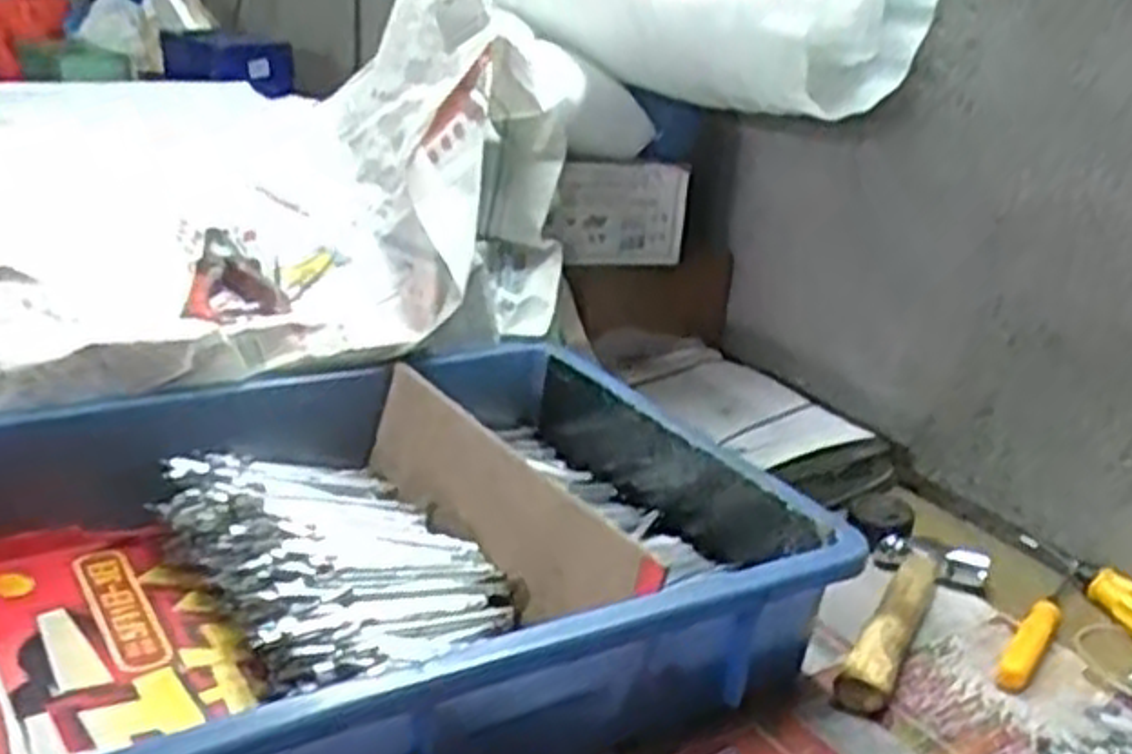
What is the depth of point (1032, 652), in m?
0.57
